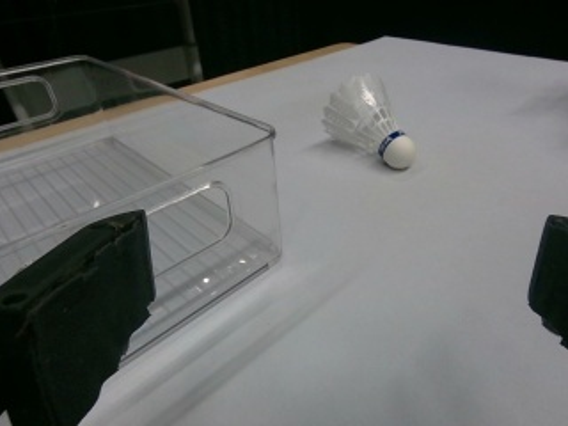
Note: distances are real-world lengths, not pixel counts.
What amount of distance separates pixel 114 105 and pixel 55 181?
79mm

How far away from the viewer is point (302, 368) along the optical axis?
0.168 metres

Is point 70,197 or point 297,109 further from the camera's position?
point 297,109

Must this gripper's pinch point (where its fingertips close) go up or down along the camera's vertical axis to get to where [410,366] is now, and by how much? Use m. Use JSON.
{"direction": "down", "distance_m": 0.065}

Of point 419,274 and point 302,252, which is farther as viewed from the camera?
point 302,252

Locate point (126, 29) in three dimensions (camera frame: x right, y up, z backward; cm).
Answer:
(-52.7, 62.0, -132.6)

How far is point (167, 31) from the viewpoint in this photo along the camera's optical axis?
1.286 metres

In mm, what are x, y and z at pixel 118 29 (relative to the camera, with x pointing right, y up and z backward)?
(-561, 624, -1336)

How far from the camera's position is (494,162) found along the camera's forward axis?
0.303m

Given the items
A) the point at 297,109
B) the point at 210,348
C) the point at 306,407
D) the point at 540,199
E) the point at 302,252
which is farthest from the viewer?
the point at 297,109

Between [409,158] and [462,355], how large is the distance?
0.546 ft

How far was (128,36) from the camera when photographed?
1338mm

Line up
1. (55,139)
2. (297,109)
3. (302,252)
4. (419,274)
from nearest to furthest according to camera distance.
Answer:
(419,274) → (302,252) → (55,139) → (297,109)

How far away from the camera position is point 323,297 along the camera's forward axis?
0.655 ft

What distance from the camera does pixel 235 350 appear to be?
178mm

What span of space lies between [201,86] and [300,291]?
0.389m

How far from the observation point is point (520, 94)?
0.421 metres

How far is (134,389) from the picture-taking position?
0.166 meters

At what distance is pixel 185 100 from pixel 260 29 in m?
1.217

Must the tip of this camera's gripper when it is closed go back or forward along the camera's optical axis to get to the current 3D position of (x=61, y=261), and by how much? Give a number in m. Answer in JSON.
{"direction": "back", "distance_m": 0.041}

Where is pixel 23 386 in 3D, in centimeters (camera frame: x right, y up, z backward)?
(-3.9, -2.6, -6.0)

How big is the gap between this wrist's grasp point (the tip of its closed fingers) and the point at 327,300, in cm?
9.7

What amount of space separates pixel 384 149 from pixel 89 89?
0.877 ft

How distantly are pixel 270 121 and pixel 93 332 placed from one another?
13.59 inches

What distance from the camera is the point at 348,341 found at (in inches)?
6.96

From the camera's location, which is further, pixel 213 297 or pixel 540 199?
pixel 540 199

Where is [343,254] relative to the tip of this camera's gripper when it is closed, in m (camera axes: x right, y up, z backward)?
(0.019, -0.022, -0.115)
